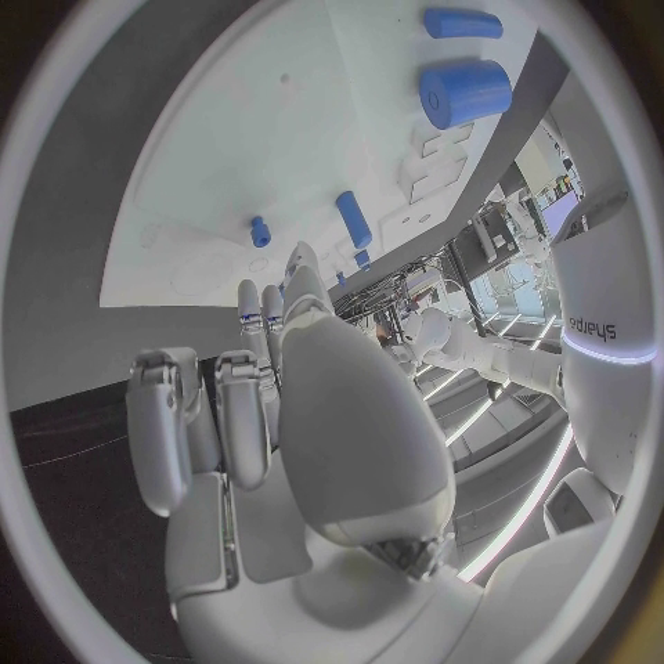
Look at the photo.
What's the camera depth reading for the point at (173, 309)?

The point at (173, 309) lies at roughly 17.3 cm from the camera.

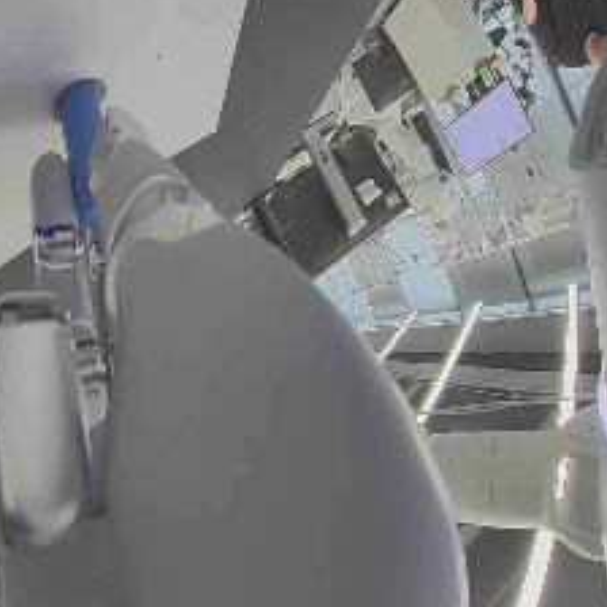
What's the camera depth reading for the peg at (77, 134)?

The peg at (77, 134) lies at roughly 10.5 cm from the camera.

